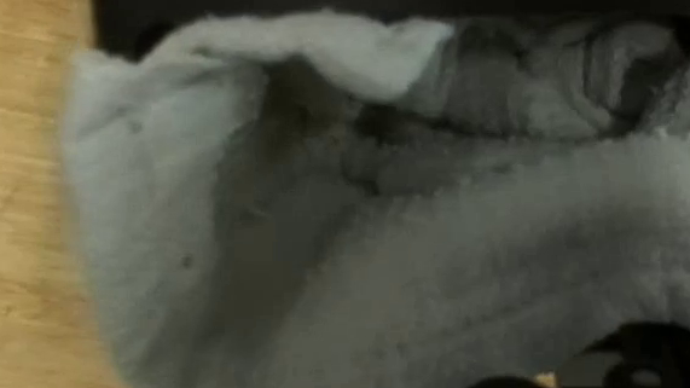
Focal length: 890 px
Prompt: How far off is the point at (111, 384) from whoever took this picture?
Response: 29.6 cm

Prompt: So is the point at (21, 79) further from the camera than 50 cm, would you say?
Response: No

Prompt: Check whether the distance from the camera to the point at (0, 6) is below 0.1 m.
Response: No

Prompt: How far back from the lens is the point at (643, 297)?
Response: 14.5 cm

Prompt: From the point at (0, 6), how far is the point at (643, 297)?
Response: 19.6 cm

